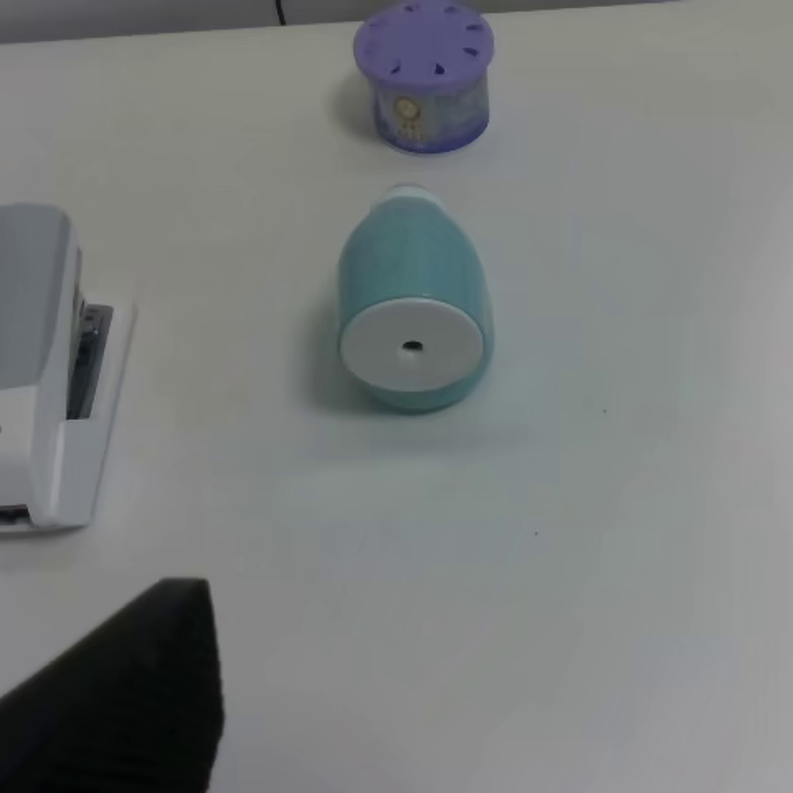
Query: Which edge of the photo, right or left, is the stapler nearer to?
Result: left
Query: If this image were projected onto a see-through screen, is the stapler on the left or right for viewers on the projector's side?
Result: left
